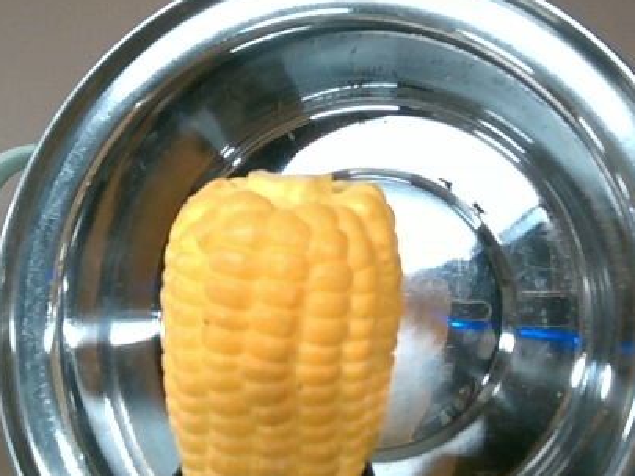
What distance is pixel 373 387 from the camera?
112 mm

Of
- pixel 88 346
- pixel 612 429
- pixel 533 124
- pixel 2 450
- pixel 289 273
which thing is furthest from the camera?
pixel 2 450

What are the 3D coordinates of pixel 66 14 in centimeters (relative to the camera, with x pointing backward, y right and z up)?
(-40.6, -16.7, 14.9)

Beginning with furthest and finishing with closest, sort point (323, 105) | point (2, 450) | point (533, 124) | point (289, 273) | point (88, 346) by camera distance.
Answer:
point (2, 450)
point (323, 105)
point (88, 346)
point (533, 124)
point (289, 273)

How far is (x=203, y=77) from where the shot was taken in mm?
230

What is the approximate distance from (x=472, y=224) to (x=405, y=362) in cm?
7.3

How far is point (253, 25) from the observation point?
0.216m

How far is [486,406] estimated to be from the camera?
27.1cm

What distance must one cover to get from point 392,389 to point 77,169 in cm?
17.0

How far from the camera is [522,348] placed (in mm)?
267

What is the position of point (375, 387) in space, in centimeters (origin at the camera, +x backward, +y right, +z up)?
(-11.3, 1.1, -2.8)

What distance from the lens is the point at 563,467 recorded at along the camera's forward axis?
217mm

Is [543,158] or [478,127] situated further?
[478,127]

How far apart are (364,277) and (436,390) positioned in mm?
196

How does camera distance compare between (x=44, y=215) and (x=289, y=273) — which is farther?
(x=44, y=215)

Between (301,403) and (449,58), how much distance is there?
0.152 meters

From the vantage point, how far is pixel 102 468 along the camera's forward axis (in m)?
0.223

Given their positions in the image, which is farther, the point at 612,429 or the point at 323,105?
the point at 323,105

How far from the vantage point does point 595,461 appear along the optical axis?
0.191m

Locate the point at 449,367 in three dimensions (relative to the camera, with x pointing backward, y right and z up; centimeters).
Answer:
(-28.1, 6.1, -6.0)

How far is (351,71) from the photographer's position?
0.240 meters

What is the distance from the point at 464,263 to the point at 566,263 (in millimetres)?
47
